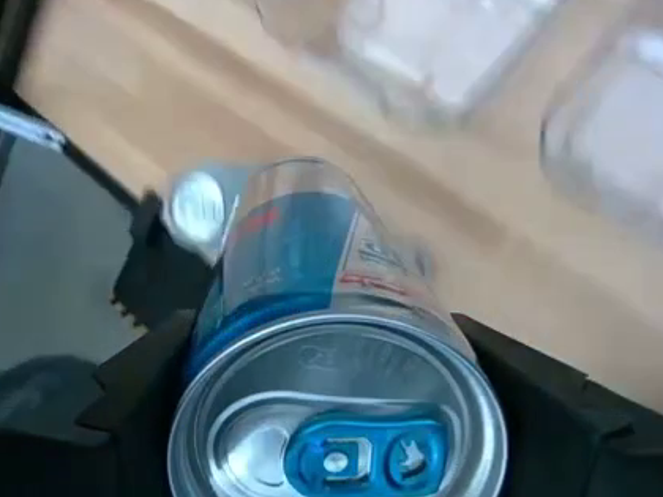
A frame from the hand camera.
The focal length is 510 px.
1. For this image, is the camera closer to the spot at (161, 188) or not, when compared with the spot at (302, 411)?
No.
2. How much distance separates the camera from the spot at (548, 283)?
It's roughly 391 millimetres from the lens.
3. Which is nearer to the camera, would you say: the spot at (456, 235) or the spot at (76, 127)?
Pretty sure it's the spot at (456, 235).
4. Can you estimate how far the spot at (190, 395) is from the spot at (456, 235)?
The distance is about 360 millimetres.
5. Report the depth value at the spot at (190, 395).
I'd estimate 73 millimetres.
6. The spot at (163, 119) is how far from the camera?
Depth: 514 millimetres.
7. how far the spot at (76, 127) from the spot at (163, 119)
Just about 135 millimetres.
